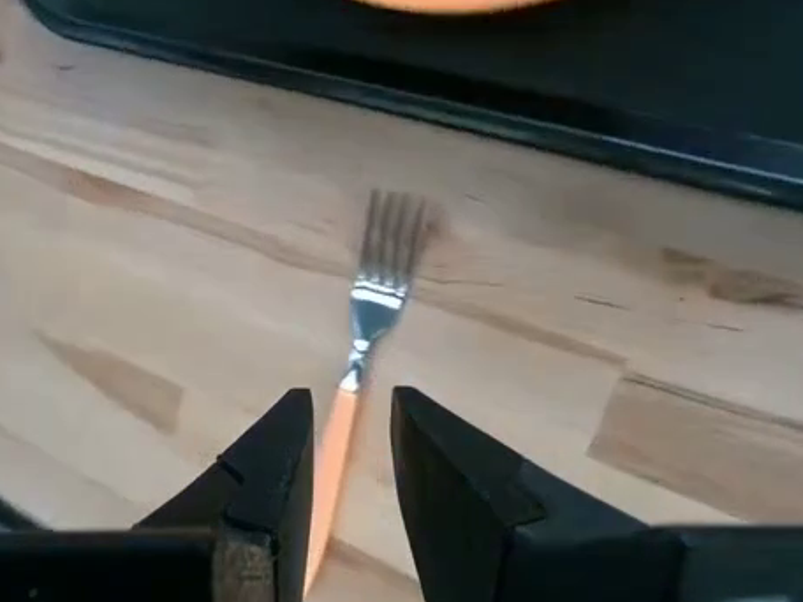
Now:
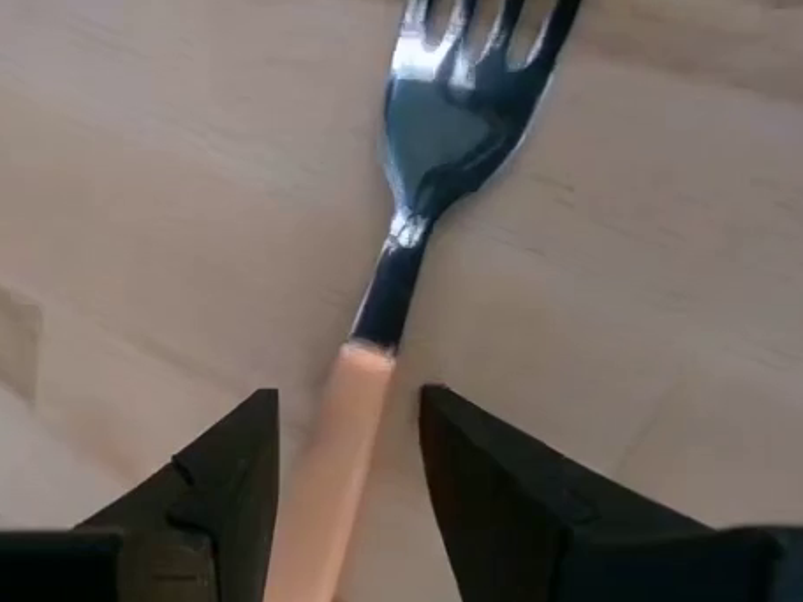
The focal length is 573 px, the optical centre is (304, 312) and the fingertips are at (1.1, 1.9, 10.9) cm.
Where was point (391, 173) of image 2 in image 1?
[355, 323]
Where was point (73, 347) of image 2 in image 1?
[198, 407]
